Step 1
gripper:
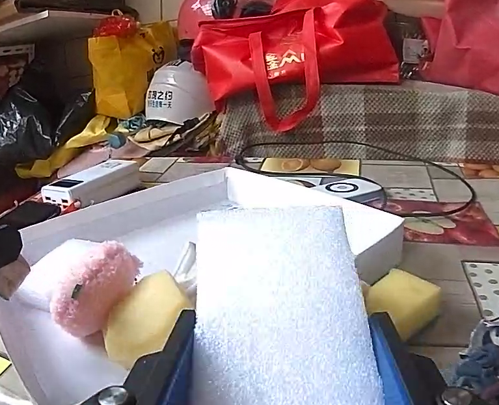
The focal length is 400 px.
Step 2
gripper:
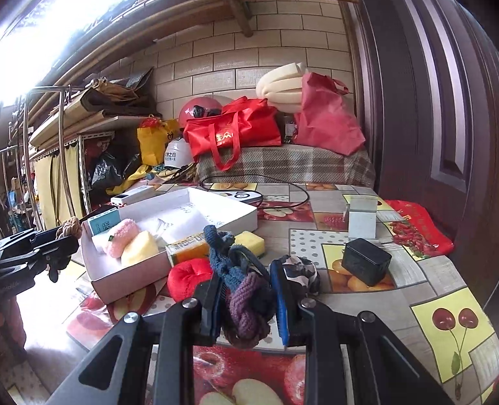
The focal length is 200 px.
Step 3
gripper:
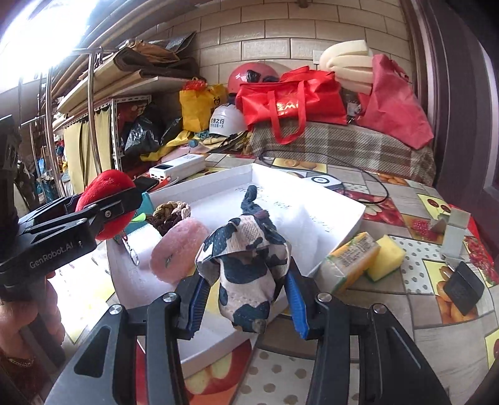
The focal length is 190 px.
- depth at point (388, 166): 20.0 in
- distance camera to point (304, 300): 2.9 in
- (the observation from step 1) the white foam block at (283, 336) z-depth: 4.1 in
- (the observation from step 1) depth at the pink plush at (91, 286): 9.3 in
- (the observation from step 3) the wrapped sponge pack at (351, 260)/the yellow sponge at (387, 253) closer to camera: the wrapped sponge pack
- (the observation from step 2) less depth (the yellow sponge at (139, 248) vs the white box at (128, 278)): the white box
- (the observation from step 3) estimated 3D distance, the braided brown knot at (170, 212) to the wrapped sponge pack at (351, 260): 8.3 in
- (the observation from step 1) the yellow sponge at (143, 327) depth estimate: 8.6 in
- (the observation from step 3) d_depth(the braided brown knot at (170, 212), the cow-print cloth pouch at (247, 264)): 5.6 in
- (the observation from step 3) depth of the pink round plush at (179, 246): 6.6 in
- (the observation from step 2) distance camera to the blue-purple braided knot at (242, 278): 3.7 in
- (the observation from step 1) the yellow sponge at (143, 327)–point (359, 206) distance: 8.5 in
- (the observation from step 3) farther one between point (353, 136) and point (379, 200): point (353, 136)
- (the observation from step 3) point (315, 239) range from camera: 9.3 in
